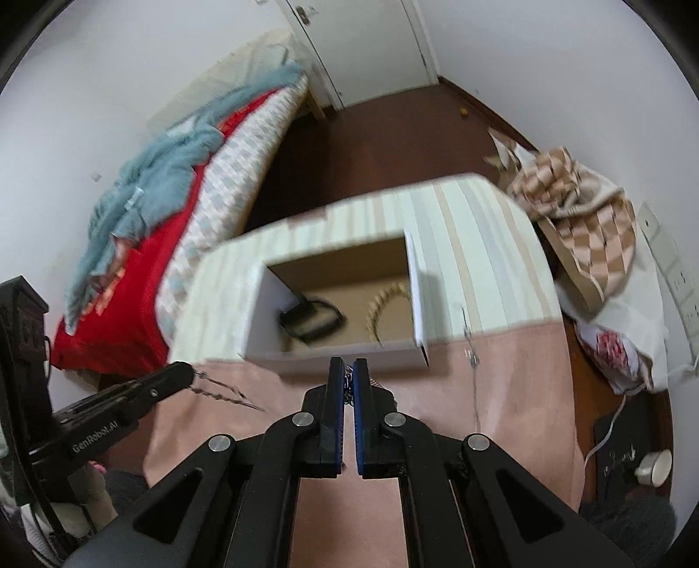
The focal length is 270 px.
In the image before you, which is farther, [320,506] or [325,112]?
[325,112]

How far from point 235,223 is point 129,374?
640mm

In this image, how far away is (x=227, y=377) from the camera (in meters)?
0.34

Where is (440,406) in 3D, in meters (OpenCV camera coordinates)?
(0.087, 0.104, 0.230)

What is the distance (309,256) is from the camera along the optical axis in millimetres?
302

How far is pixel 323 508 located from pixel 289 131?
8.132ft

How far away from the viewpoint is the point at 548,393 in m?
0.19

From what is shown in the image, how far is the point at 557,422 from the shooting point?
174 millimetres

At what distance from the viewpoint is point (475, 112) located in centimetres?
124.4

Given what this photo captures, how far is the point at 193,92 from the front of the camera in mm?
1458

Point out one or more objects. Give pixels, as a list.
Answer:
- open white cardboard box (350, 354)
- checked bag (581, 210)
- black bracelet (313, 323)
- gold beaded bracelet (387, 306)
- thin chain (471, 350)

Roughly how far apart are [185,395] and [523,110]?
147.2cm

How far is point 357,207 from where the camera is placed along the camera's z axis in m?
0.41

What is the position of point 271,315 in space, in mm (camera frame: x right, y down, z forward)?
(-92, 22, 314)

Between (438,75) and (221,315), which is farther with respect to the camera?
(438,75)

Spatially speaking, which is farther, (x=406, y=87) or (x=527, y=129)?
(x=406, y=87)

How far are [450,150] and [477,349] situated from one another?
122.0cm

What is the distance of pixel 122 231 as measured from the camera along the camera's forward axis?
2.099 ft
